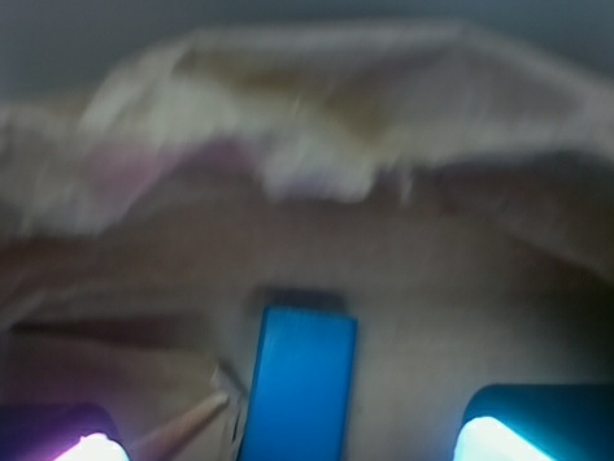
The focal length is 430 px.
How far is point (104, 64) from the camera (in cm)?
17.5
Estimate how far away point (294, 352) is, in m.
0.136
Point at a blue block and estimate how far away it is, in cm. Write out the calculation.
Position in the image: (296, 411)
Edge pixels: (248, 408), (346, 423)
Apparent size = √((346 − 248)² + (423 − 408)²) = 99 px
Actual size ≈ 3.0 cm
Depth = focal length × actual size ÷ apparent size = 430 × 3.0 ÷ 99 = 13.0 cm
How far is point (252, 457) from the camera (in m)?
0.131
